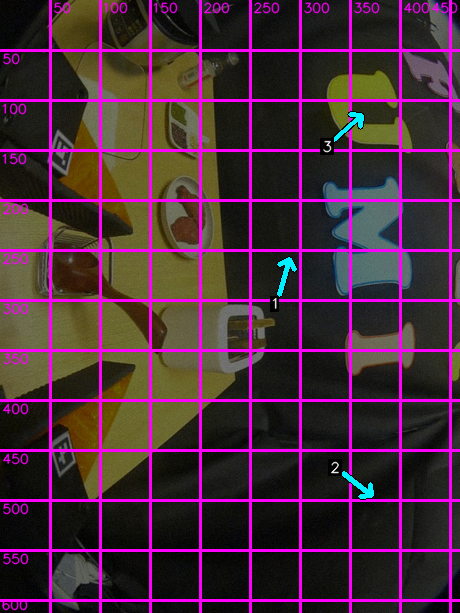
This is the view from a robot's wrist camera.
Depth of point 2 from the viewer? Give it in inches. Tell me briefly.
The camera is separated from point 2 by 21.8 inches.
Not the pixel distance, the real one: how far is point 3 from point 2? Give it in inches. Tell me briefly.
Measured point to point, point 3 and point 2 are 48.8 inches apart.
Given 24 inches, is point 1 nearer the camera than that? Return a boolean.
false
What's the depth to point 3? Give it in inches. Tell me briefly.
In this image, the depth of point 3 is roughly 22.6 inches.
